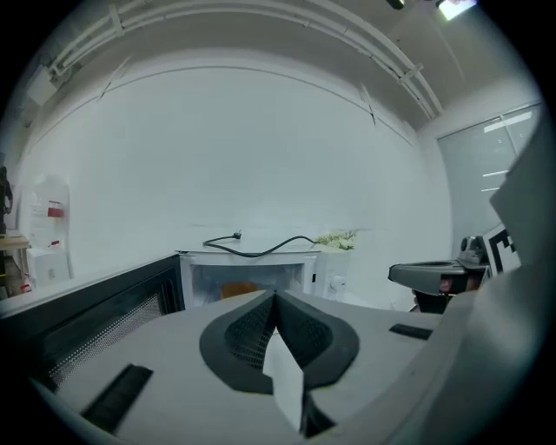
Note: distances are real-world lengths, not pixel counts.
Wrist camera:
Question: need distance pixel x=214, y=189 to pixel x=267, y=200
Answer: 0.258 m.

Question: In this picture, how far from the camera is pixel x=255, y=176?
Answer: 0.621 m.

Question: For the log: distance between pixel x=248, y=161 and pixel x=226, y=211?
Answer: 0.274 m.

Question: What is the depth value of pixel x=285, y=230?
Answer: 0.651 m.

